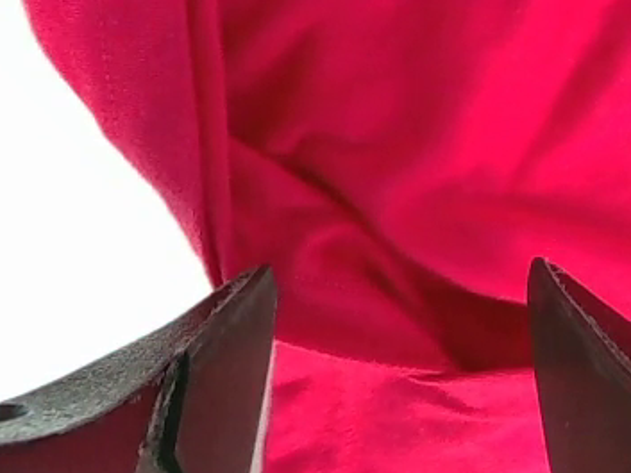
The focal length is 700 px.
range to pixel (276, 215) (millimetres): 161
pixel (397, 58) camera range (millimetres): 147
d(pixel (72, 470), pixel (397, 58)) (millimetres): 107
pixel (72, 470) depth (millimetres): 67
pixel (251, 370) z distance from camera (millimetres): 133
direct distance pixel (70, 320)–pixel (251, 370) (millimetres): 62
